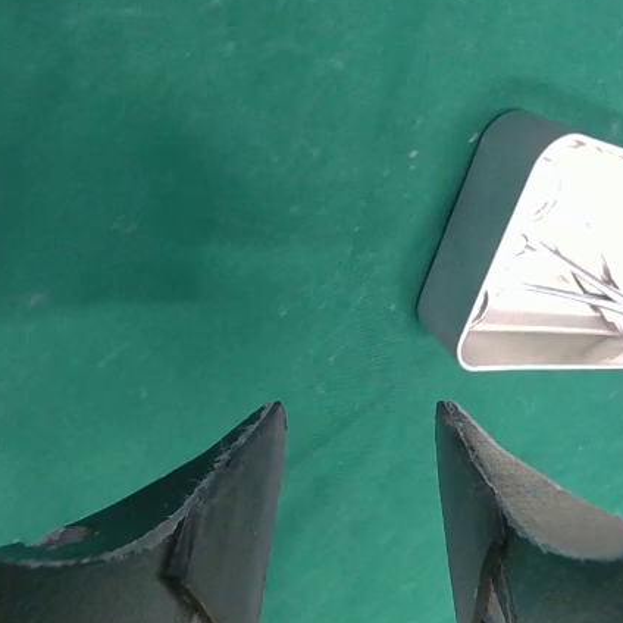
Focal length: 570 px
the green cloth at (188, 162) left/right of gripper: Left.
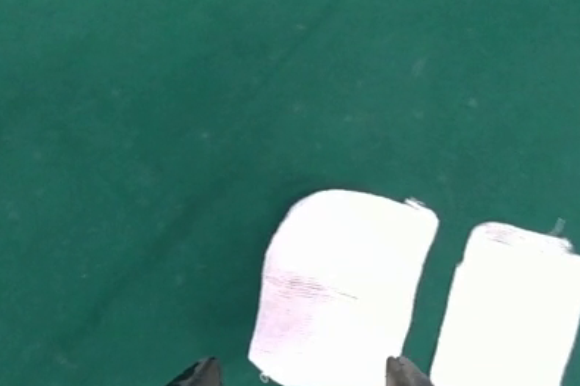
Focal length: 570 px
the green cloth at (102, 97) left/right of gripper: Left.
